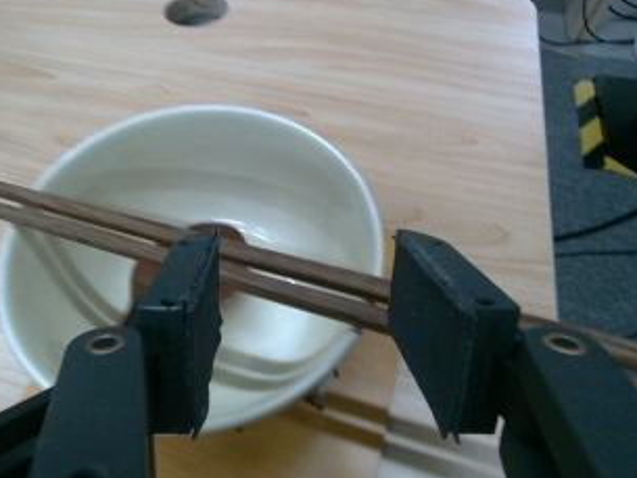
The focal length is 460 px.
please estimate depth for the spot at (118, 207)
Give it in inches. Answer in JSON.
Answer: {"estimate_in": 6.9}
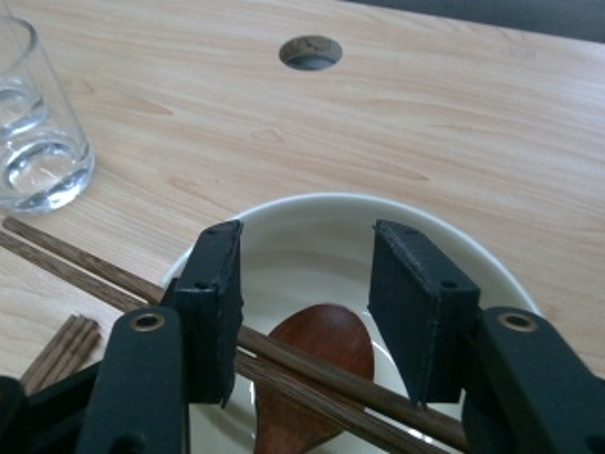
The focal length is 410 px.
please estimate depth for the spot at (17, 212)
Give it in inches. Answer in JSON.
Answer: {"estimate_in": 9.2}
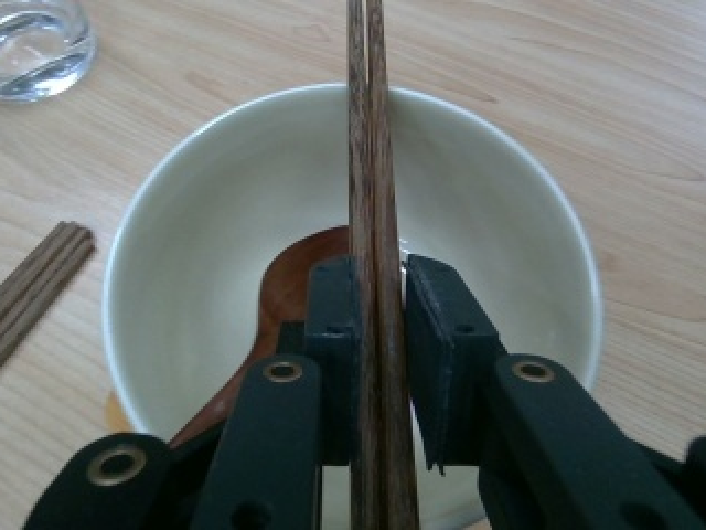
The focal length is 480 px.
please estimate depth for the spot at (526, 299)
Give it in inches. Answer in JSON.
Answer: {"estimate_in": 5.5}
